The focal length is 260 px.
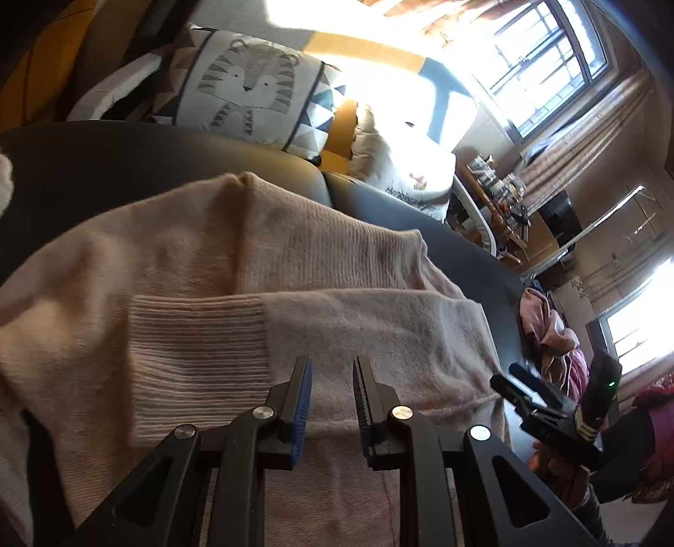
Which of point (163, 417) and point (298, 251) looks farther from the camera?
point (298, 251)

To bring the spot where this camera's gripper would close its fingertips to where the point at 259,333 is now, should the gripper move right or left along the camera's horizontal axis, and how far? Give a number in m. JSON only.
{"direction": "left", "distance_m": 0.044}

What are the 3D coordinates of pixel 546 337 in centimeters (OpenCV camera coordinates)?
(60.4, 12.6, 53.0)

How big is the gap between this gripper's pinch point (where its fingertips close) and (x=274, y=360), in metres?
0.043

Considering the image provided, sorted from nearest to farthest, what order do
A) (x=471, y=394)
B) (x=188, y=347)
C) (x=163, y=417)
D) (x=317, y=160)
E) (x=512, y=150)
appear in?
1. (x=163, y=417)
2. (x=188, y=347)
3. (x=471, y=394)
4. (x=317, y=160)
5. (x=512, y=150)

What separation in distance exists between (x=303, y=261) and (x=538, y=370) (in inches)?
27.14

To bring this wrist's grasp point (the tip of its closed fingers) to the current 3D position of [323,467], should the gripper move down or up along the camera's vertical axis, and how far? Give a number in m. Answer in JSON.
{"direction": "down", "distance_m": 0.075}

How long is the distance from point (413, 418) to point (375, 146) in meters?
0.782

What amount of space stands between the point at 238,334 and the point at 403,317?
0.145 m

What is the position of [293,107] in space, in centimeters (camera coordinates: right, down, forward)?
(-9.9, -48.2, 53.8)

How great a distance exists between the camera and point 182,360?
0.412 feet

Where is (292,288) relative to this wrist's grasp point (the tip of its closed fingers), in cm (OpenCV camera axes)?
(-2.7, -3.7, 4.8)

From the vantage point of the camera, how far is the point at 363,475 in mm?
143

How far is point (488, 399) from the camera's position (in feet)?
0.841

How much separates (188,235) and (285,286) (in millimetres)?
82

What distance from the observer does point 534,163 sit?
118.6 centimetres

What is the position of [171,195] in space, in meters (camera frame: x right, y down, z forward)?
(-0.125, -0.076, 0.162)

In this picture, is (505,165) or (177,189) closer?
(177,189)

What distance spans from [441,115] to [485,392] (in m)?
1.002

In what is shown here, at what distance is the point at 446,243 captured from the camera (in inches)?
17.97

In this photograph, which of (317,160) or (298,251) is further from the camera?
(317,160)

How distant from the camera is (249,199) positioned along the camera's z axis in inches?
7.28

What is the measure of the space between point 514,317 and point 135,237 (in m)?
0.717

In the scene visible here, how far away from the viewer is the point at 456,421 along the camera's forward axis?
0.213m

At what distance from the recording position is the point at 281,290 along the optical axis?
0.174 m

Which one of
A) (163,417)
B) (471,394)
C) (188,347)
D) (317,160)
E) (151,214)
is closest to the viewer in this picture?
(163,417)

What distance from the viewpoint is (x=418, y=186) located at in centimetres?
80.5
